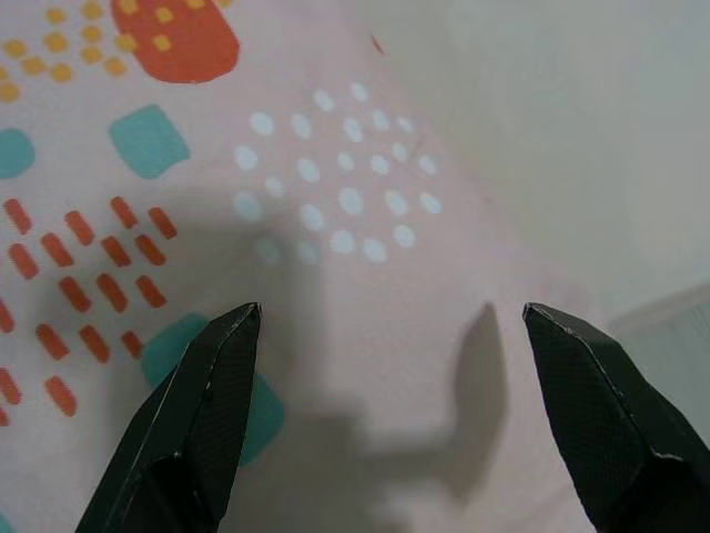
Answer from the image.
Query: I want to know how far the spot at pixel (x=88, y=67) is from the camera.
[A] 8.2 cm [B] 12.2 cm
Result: B
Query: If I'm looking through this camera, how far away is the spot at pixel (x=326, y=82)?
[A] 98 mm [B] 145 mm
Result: B
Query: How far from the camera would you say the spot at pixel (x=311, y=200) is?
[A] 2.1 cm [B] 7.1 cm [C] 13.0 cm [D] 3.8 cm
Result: C
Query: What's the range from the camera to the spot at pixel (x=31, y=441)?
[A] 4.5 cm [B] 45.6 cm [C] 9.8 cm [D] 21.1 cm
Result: C
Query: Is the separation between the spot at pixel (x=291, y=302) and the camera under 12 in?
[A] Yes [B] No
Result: A
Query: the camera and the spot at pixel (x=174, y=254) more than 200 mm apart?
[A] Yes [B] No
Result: B
